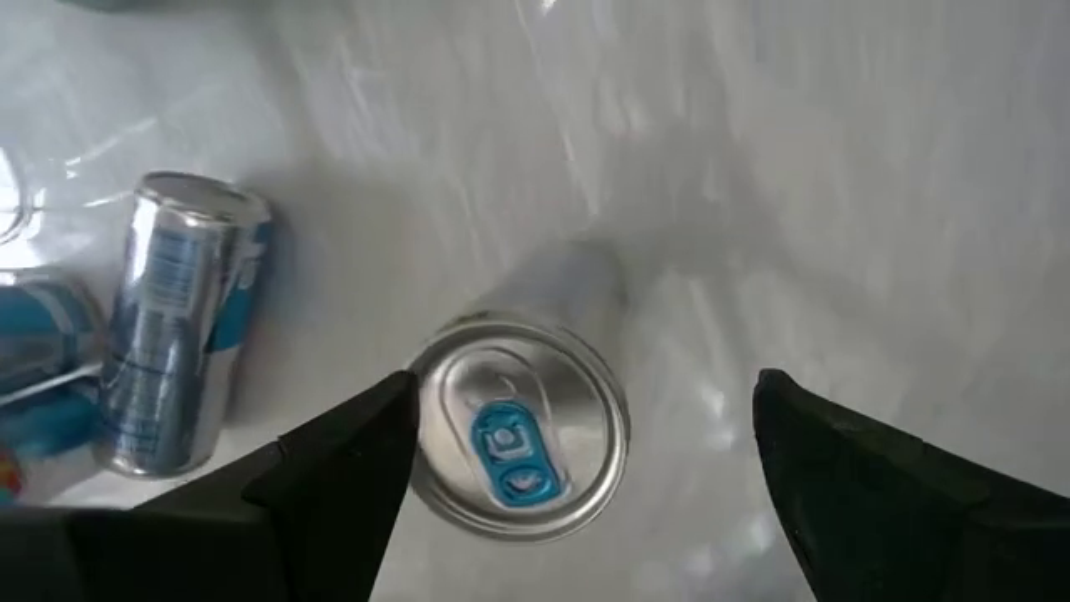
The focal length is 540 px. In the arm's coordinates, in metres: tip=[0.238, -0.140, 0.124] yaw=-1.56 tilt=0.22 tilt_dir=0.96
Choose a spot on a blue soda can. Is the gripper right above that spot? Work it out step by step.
Blue soda can: at (519, 433)
Going straight down, the gripper lands at: (594, 376)
Gap right in the picture ≈ -0.017 m
Gap up in the picture ≈ -0.015 m
Picture right, in the arm's axes = (cos(yaw), sin(yaw)) = (cos(-1.56), sin(-1.56)) = (0.011, -1.000)
Picture up, in the arm's axes = (-sin(yaw), cos(yaw)) = (1.000, 0.011)
Move = gap right * picture right + gap up * picture up = -0.017 * (0.011, -1.000) + (-0.015) * (1.000, 0.011) = (-0.015, 0.017) m
Goal = tip + move = (0.238, -0.140) + (-0.015, 0.017) = (0.223, -0.123) m
Distance to move = sqrt((-0.015)^2 + 0.017^2) = 0.023 m
Lined up (within 0.02 m)? 0.023 >= 0.02, so no
